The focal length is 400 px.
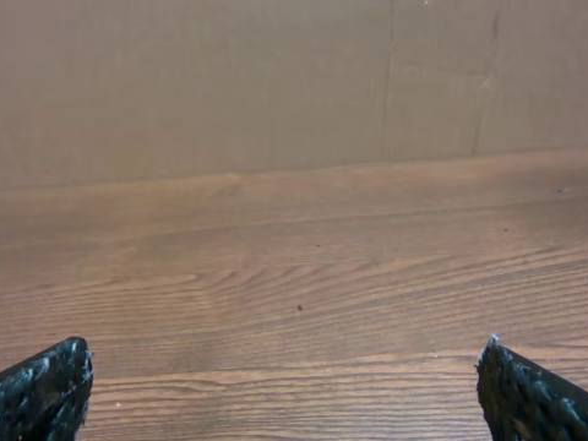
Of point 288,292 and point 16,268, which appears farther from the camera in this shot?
point 16,268

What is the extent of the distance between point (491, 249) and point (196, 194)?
376mm

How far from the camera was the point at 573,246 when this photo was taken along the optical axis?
1.312 ft

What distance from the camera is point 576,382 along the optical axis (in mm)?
270

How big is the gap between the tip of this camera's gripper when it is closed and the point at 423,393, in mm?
213

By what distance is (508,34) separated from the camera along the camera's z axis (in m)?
0.54

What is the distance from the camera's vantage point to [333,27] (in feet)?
1.74

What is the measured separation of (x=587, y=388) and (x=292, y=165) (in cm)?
45.3

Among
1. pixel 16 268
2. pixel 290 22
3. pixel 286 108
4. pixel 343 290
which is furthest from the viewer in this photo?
pixel 286 108

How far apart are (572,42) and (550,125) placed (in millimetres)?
117

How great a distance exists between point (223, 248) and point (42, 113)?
0.36 m

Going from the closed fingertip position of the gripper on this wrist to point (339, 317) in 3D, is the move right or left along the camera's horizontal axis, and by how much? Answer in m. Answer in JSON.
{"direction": "right", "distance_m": 0.040}

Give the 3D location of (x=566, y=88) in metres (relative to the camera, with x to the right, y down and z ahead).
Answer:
(0.401, -0.194, 0.583)

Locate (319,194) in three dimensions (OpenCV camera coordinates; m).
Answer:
(0.033, -0.035, 0.534)

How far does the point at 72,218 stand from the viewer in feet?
1.70

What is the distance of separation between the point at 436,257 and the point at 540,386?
0.34m

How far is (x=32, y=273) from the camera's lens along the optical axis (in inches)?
16.44

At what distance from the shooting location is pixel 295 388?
0.916 feet

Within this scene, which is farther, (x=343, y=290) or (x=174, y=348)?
(x=343, y=290)

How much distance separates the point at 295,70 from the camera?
0.55 meters

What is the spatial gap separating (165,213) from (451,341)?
369mm

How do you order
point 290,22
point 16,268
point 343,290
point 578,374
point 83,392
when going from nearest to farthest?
point 83,392, point 578,374, point 343,290, point 16,268, point 290,22

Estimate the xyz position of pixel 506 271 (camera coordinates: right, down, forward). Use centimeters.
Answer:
(20.0, 4.8, 37.4)

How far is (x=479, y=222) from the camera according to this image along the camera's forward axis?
0.45m

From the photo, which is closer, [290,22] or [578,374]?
[578,374]

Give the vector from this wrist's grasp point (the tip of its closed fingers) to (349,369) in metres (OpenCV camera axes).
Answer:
(0.042, 0.075, 0.195)

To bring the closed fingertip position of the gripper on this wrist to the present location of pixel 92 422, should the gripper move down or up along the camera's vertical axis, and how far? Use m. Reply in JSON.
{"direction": "down", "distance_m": 0.102}
